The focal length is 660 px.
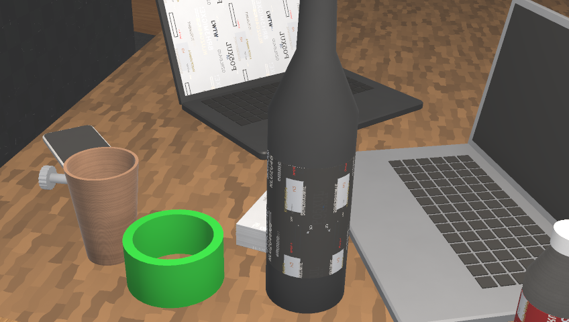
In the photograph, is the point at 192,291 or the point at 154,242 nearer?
the point at 192,291

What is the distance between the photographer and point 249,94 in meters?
1.038

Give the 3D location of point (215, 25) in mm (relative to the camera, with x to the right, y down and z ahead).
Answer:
(-109, -214, 1033)

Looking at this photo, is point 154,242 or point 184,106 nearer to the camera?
point 154,242

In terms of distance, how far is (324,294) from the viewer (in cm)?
59.3

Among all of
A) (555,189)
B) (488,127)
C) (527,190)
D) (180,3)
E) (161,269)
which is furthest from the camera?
(180,3)

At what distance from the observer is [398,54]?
4.207ft

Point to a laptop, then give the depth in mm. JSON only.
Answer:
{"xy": [475, 192], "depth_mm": 779}

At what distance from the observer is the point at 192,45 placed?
1.012 m

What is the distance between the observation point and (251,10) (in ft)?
3.515

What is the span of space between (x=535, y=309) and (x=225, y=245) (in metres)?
0.325

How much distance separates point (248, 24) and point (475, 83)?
409 millimetres

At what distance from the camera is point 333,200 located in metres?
0.549

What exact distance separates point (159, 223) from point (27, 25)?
96.5cm

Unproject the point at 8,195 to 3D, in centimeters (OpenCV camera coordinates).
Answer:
(-32.5, 4.1, 77.2)

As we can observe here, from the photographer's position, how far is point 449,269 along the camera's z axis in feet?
2.112

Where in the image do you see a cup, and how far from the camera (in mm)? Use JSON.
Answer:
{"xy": [103, 199], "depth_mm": 612}

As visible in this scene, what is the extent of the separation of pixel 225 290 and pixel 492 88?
0.451 metres

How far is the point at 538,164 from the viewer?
0.748 meters
